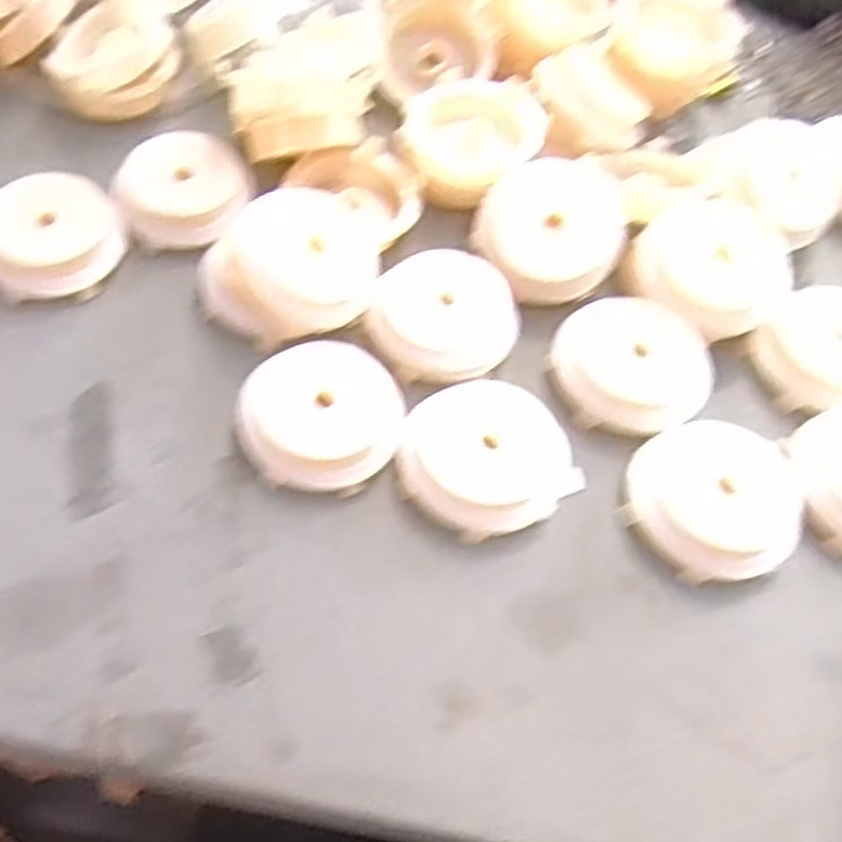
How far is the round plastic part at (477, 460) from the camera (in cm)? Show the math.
Opposite edges: (403, 491), (561, 426)
Physical size ≈ 6.2 cm
Apparent size = √((561 − 403)² + (491 − 426)²) = 171 px
Focal length ≈ 850 px
Depth = focal length × physical size / apparent size = 850 × 6.2 / 171 = 30.8 cm
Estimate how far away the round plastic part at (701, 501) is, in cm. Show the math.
Opposite edges: (621, 508), (803, 508)
Physical size ≈ 6.6 cm
Apparent size = 803 − 621 = 182 px
Depth = focal length × physical size / apparent size = 850 × 6.6 / 182 = 30.8 cm
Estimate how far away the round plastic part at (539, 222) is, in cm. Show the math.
Opposite edges: (469, 233), (626, 233)
Physical size ≈ 6.5 cm
Apparent size = 626 − 469 = 157 px
Depth = focal length × physical size / apparent size = 850 × 6.5 / 157 = 35.2 cm
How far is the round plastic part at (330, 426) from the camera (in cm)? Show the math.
Opposite edges: (234, 414), (405, 414)
Physical size ≈ 6.3 cm
Apparent size = 405 − 234 = 171 px
Depth = focal length × physical size / apparent size = 850 × 6.3 / 171 = 31.3 cm
